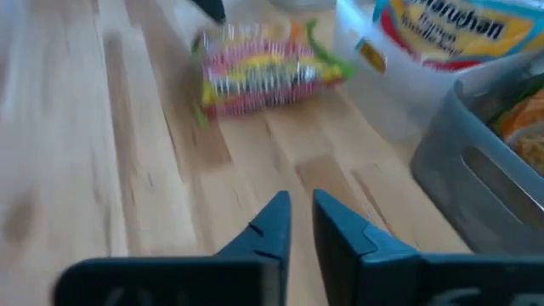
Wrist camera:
Now find how far the spot at (353, 235) is from the spot at (483, 238).
(a) 4.5 cm
(b) 2.2 cm
(c) 8.9 cm
(d) 17.7 cm

d

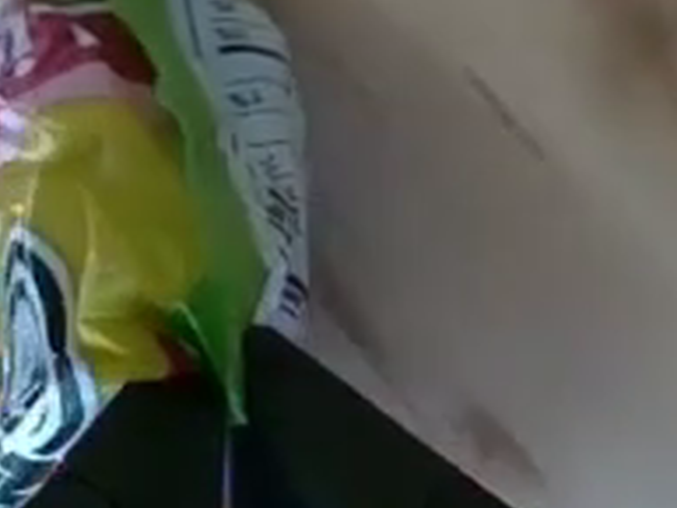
Now find how far the spot at (478, 204) is from the spot at (577, 261).

1.3 cm

